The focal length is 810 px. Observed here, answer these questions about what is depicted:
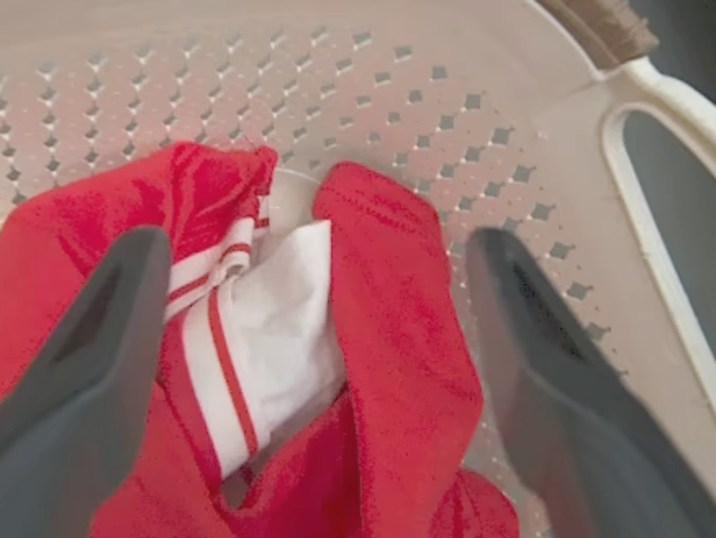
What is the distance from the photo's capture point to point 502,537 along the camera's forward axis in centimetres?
25.4

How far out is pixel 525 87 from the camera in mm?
212

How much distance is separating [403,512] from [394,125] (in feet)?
0.38

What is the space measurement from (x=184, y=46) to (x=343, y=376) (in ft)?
0.33

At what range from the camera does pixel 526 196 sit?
0.23 m

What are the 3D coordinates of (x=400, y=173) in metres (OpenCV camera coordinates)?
(0.014, -0.032, 0.263)

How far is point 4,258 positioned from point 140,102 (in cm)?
5.9

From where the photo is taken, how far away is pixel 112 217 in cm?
23.1

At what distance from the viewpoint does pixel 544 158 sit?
8.55 inches

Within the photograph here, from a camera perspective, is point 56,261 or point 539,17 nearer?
point 539,17

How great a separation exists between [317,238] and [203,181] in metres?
0.04

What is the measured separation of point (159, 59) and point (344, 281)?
0.267 ft

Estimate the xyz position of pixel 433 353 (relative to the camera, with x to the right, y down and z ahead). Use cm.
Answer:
(2.2, 2.4, 23.1)

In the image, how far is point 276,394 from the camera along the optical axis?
0.23 m

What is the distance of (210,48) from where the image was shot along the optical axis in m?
0.22

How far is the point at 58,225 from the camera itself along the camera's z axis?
0.23 m

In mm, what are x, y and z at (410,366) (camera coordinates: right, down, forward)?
(15, 27, 227)

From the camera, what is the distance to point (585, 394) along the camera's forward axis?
7.7cm

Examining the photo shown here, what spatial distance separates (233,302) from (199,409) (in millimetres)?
32
